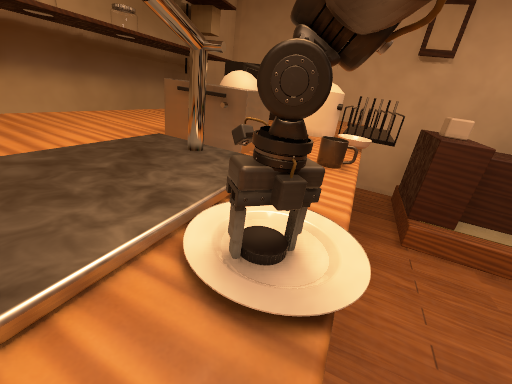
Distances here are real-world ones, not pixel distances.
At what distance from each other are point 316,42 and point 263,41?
3786 mm

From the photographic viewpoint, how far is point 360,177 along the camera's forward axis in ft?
11.522

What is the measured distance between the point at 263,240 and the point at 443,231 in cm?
240.6

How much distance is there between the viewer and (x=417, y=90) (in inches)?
115.99

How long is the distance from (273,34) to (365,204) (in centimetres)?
258.2

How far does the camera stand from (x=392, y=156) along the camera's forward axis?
10.725 feet

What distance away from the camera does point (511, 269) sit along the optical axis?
6.375 feet

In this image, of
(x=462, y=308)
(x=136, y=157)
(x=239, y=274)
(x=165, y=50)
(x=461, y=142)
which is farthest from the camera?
(x=165, y=50)

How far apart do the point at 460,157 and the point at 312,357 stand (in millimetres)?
2395

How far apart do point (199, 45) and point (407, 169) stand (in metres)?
2.931

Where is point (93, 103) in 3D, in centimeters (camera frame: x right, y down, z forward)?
(-132.9, -72.4, 202.2)

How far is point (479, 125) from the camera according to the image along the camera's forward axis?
9.254 feet

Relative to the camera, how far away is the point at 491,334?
4.756ft

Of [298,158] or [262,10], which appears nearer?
[298,158]

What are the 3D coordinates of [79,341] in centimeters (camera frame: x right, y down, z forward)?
(-14.9, 12.6, 20.8)

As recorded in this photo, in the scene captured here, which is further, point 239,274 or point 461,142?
point 461,142

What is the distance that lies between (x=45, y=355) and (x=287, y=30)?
389.7 cm

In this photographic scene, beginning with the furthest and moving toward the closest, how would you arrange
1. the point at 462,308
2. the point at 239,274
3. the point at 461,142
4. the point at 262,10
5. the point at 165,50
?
the point at 262,10, the point at 165,50, the point at 461,142, the point at 462,308, the point at 239,274

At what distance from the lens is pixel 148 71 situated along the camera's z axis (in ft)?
7.944

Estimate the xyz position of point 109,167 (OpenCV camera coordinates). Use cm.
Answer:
(-29.7, -5.0, 50.1)

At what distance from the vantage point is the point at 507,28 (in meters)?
2.500

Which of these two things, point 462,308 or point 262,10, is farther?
point 262,10

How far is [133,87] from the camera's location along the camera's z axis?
2318 mm
